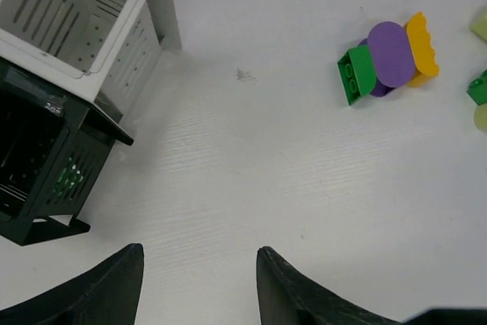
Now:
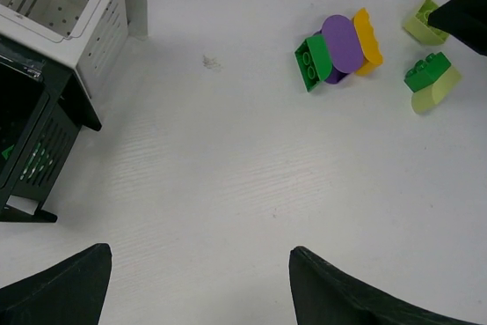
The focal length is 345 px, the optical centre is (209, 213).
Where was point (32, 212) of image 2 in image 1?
[67, 223]
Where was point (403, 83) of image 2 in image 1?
[466, 94]
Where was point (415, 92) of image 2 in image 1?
[479, 106]
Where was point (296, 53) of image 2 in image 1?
[339, 63]
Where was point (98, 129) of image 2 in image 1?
[130, 143]
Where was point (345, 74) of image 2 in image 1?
[391, 88]
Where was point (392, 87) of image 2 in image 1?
[451, 99]
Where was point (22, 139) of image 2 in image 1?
[44, 171]
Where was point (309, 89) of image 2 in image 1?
[351, 103]
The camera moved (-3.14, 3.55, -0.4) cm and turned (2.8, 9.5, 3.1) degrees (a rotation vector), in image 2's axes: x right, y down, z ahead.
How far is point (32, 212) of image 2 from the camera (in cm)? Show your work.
Match in image 1: (67, 223)
Lens distortion: small
With the camera's turn undone = (67, 223) rotated by (-2.8, -9.5, -3.1) degrees = (-5, 252)
Shift in y = 252 - 212 = 40 px
Pixels from centre = 252 - 213 = 39 px
Depth = (focal length * move down - pixels from centre * move ahead) / shift = (345 * 3.55 - 39 * (-0.4)) / 40 = (1224.75 - (-15.6)) / 40 = 1240.35 / 40 = 31.0 cm
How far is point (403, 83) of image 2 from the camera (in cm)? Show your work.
Match in image 1: (466, 94)
Lens distortion: small
With the camera's turn undone = (466, 94) rotated by (-2.8, -9.5, -3.1) degrees = (378, 112)
Shift in y = 112 - 83 = 29 px
Pixels from centre = 112 - 213 = -101 px
Depth = (focal length * move down - pixels from centre * move ahead) / shift = (345 * 3.55 - (-101) * (-0.4)) / 29 = (1224.75 - 40.4) / 29 = 1184.35 / 29 = 40.8 cm
